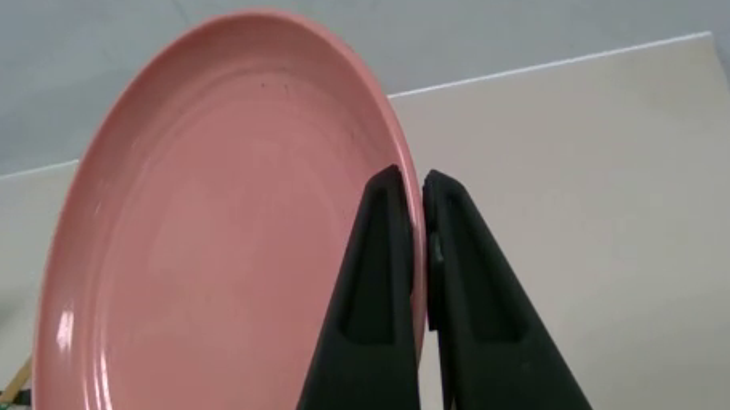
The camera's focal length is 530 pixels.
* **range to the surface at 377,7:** 628 mm
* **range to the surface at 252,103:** 168 mm
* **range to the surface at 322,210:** 146 mm
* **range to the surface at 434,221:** 101 mm
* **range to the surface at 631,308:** 316 mm
